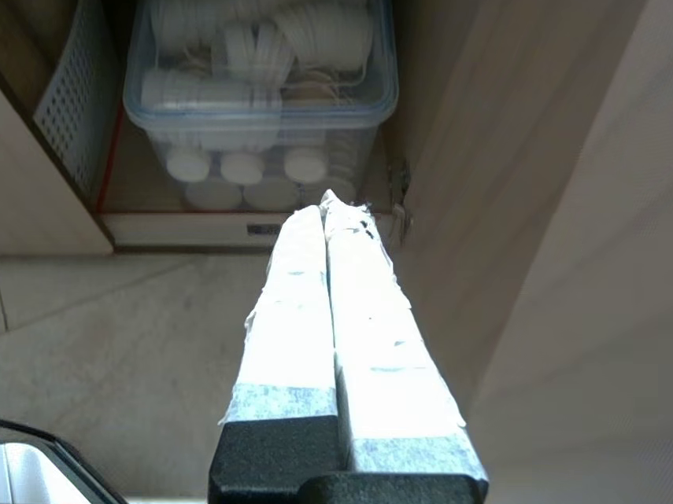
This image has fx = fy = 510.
The pale perforated basket at column 80, row 103 has a depth from the camera of 65 cm.
The camera is separated from pixel column 250, row 57 by 58 cm.
A straight line from pixel column 456, row 431 to the pale perforated basket at column 80, row 103 would be 71 cm long.
The depth of pixel column 648, row 117 is 23 cm.
Pixel column 456, row 431 sits 7 cm from the camera.
Going straight from pixel column 469, row 145 to pixel column 273, row 459 covers 39 cm.
Going straight from pixel column 250, row 57 to pixel column 353, row 460 covers 58 cm.
